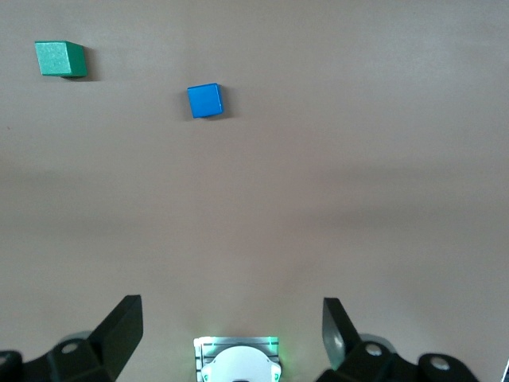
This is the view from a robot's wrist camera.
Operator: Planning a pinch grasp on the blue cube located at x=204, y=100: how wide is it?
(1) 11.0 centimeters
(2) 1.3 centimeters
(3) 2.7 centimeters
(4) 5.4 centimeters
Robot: (4) 5.4 centimeters
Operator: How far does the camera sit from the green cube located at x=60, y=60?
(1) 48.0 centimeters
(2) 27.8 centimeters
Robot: (1) 48.0 centimeters
